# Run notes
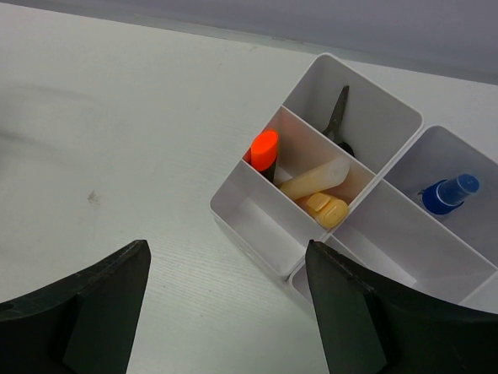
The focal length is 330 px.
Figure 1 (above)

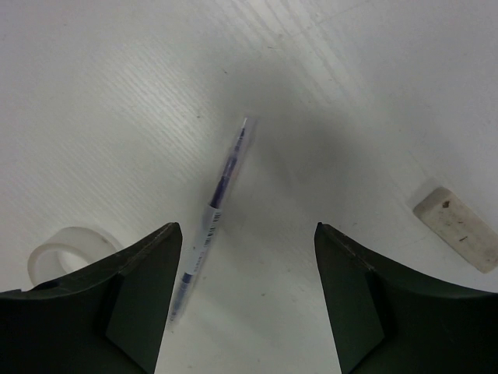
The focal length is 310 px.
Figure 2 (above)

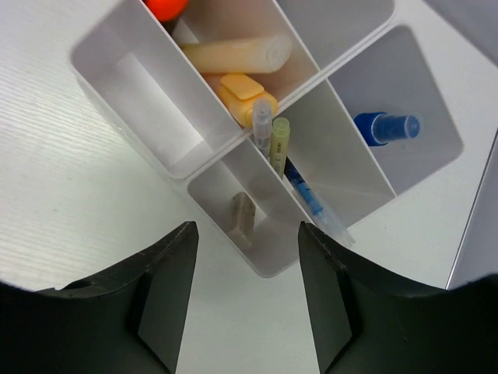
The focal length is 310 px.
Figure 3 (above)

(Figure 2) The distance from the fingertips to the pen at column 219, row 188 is 3.4 centimetres.
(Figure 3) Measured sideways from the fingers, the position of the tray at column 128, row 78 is 9.2 centimetres to the left.
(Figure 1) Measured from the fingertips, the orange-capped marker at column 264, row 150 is 13.4 centimetres away.
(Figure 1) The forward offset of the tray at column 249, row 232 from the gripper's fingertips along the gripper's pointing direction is 12.2 centimetres.
